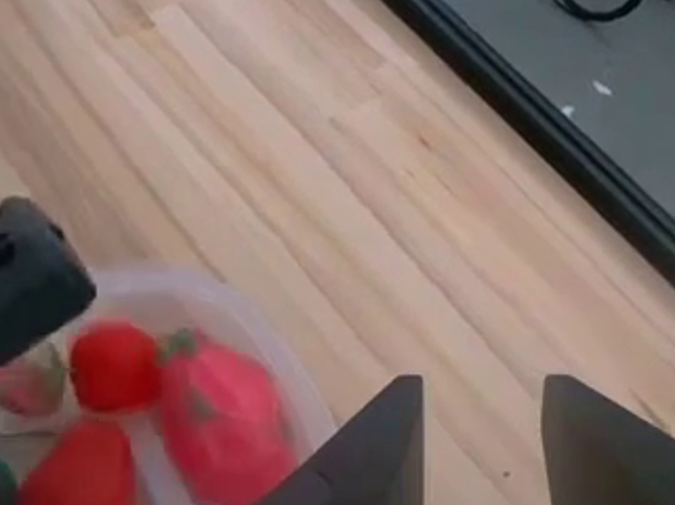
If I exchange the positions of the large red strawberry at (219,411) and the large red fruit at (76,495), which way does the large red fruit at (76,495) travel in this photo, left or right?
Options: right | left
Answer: right
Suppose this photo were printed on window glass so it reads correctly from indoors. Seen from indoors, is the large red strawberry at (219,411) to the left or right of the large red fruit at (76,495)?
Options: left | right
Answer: right
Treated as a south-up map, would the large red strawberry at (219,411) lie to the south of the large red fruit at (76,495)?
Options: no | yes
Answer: yes
